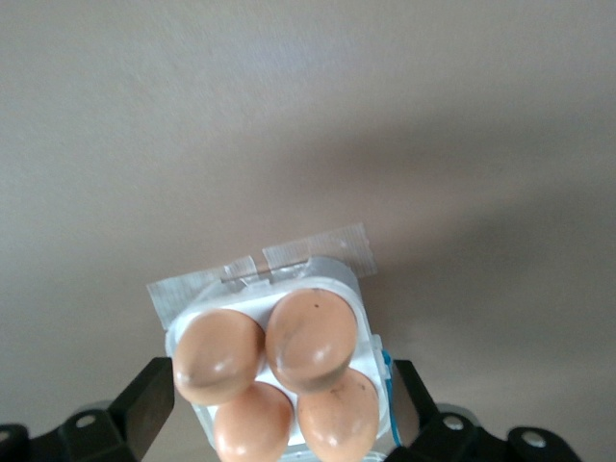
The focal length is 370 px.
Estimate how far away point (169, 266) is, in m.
0.22
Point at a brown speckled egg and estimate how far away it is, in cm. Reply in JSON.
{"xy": [337, 418], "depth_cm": 17.1}
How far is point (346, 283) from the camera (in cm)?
18.6
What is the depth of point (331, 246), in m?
0.20
